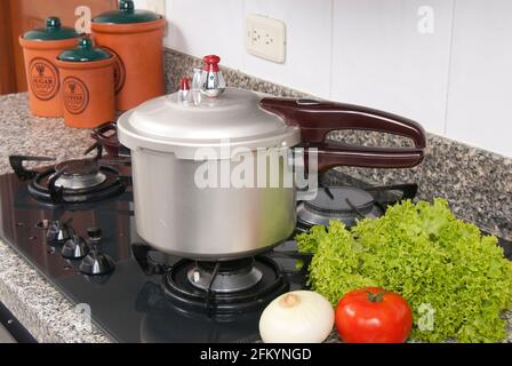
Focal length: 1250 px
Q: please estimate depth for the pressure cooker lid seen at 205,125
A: 1.51m.
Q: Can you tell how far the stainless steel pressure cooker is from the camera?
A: 1.49m.
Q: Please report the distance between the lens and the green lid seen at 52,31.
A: 2.35m.
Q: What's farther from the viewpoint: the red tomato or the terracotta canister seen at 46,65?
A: The terracotta canister.
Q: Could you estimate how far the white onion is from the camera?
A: 1.47m.
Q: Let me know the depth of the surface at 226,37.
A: 2.29m.
